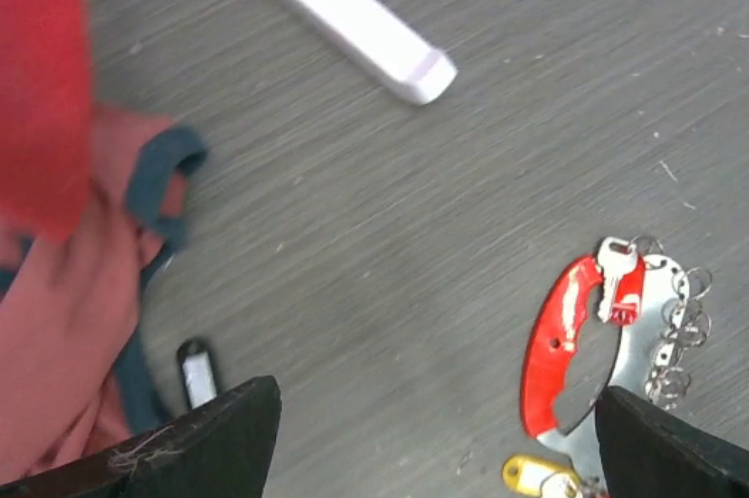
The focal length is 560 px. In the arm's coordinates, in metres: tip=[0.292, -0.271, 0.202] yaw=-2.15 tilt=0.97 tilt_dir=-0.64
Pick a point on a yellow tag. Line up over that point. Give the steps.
Yellow tag: pixel (524, 471)
Where the gripper would land: (408, 383)
Error right in the image ≈ 0.071 m
Error up in the image ≈ -0.052 m
Image right, in the arm's axes = (cos(yaw), sin(yaw)) = (cos(-2.15), sin(-2.15)) = (-0.547, -0.837)
Image up, in the arm's axes = (-sin(yaw), cos(yaw)) = (0.837, -0.547)
Move = error right × image right + error up × image up = 0.071 × (-0.547, -0.837) + (-0.052) × (0.837, -0.547) = (-0.082, -0.031) m
New position = tip + move = (0.292, -0.271) + (-0.082, -0.031) = (0.210, -0.302) m
Distance to move = √((-0.082)² + (-0.031)²) = 0.088 m
Lined up before the move (within 0.02 m)? 0.088 ≥ 0.02, so no
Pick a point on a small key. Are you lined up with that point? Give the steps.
Small key: pixel (563, 497)
Where the gripper would land: (408, 383)
Error right in the image ≈ 0.096 m
Error up in the image ≈ -0.069 m
Image right, in the arm's axes = (cos(yaw), sin(yaw)) = (cos(-2.15), sin(-2.15)) = (-0.547, -0.837)
Image up, in the arm's axes = (-sin(yaw), cos(yaw)) = (0.837, -0.547)
Move = error right × image right + error up × image up = 0.096 × (-0.547, -0.837) + (-0.069) × (0.837, -0.547) = (-0.110, -0.043) m
New position = tip + move = (0.292, -0.271) + (-0.110, -0.043) = (0.182, -0.314) m
Distance to move = √((-0.110)² + (-0.043)²) = 0.118 m
Lined up (within 0.02 m)? 0.118 ≥ 0.02, so no
